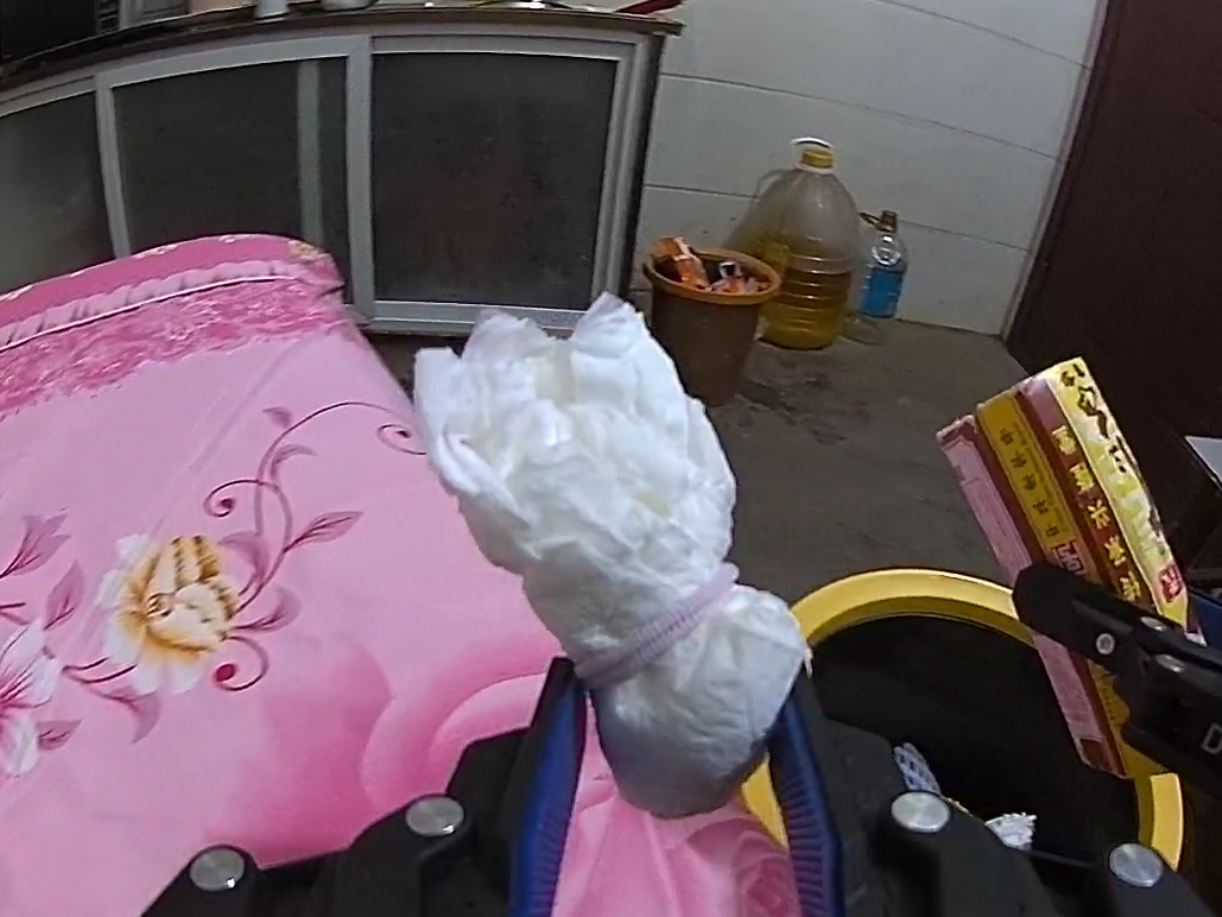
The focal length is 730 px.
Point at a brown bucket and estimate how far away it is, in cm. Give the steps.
Position in the image: (709, 330)
Endpoints: (652, 296), (753, 340)
Apparent size = sqrt((753 - 652)^2 + (340 - 296)^2) = 110 px
True size ≈ 21.9 cm
Depth = focal length * true size / apparent size = 730 * 21.9 / 110 = 145.3 cm
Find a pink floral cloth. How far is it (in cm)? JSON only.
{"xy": [109, 577], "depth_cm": 28.5}
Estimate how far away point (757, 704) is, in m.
0.10
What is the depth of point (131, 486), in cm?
33.4
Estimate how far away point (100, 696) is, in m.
0.24
